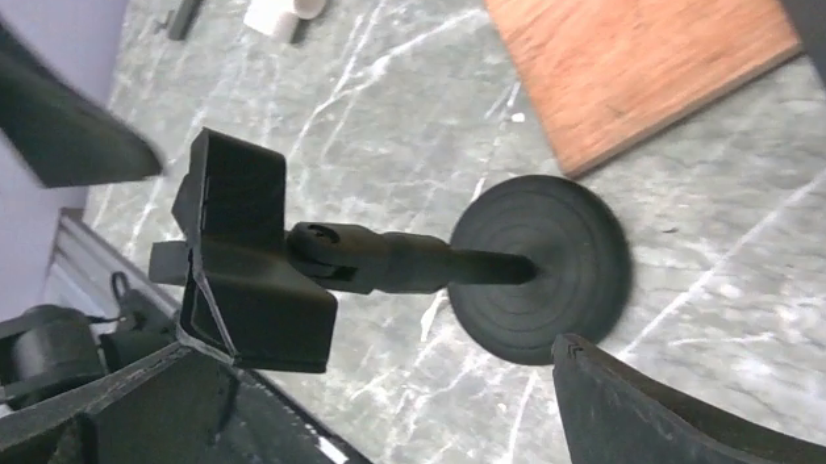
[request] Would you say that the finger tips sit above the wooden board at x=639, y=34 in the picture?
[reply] no
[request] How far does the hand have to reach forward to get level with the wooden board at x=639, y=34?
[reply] 19.8 centimetres
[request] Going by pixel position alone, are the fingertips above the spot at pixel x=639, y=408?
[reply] yes
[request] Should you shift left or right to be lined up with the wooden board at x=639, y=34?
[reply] right
